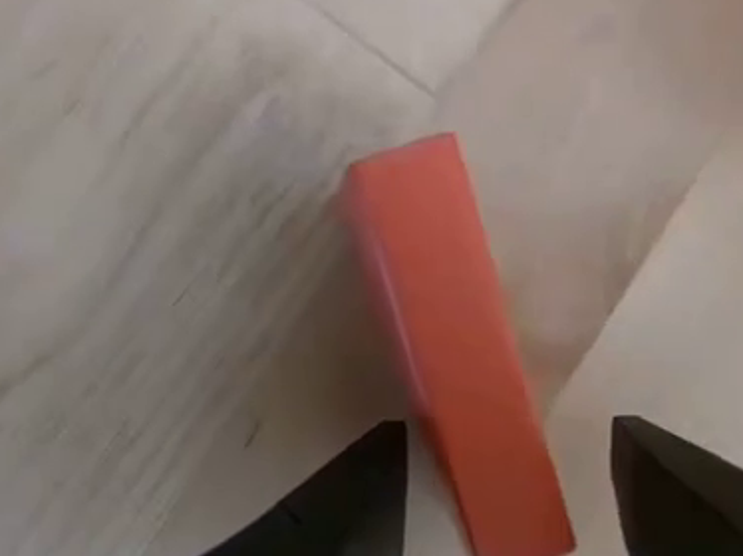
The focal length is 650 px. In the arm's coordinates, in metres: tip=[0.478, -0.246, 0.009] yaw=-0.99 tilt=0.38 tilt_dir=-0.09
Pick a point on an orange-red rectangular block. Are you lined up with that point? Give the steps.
Orange-red rectangular block: pixel (455, 350)
Going straight down, the gripper lands at: (499, 441)
Gap right in the image ≈ -0.013 m
Gap up in the image ≈ 0.017 m
Image right, in the arm's axes = (cos(yaw), sin(yaw)) = (cos(-0.99), sin(-0.99)) = (0.549, -0.836)
Image up, in the arm's axes = (-sin(yaw), cos(yaw)) = (0.836, 0.549)
Move = gap right · image right + gap up · image up = -0.013 · (0.549, -0.836) + 0.017 · (0.836, 0.549) = (0.007, 0.020) m
New position = tip + move = (0.478, -0.246) + (0.007, 0.020) = (0.485, -0.226) m
Length of the move = √(0.007² + 0.020²) = 0.021 m
Lined up (within 0.02 m)? 0.021 ≥ 0.02, so no
